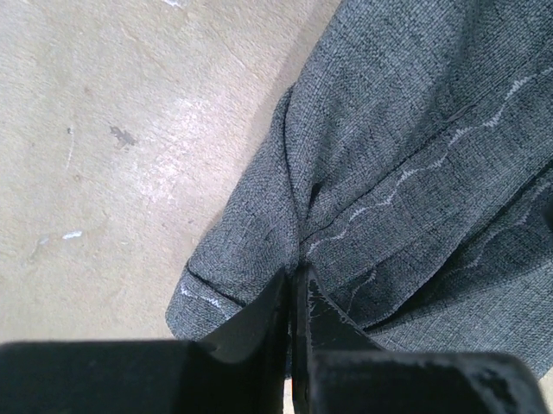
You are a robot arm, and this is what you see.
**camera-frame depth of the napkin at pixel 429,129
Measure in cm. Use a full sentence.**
Looking through the camera, the napkin at pixel 429,129 is about 12.4 cm away.

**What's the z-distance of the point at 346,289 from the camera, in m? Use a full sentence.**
Looking through the camera, the point at 346,289 is about 0.148 m away.

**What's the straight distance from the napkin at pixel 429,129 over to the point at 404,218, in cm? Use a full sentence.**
Measured in 3D, the distance from the napkin at pixel 429,129 to the point at 404,218 is 3.3 cm.

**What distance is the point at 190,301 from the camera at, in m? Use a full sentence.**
The camera is separated from the point at 190,301 by 0.156 m.

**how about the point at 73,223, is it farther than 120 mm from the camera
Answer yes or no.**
Yes

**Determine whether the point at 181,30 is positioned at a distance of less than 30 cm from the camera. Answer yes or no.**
Yes

